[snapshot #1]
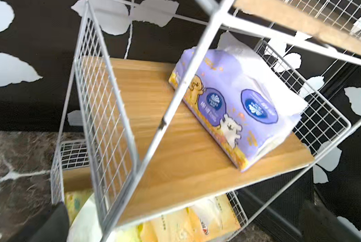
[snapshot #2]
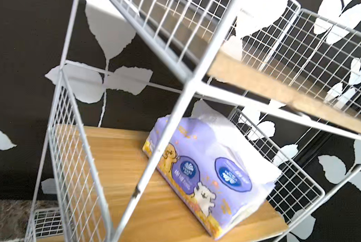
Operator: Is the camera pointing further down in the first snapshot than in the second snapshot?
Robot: yes
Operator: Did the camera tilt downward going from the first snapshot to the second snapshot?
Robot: no
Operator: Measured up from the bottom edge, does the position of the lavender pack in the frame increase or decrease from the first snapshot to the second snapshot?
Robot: decrease
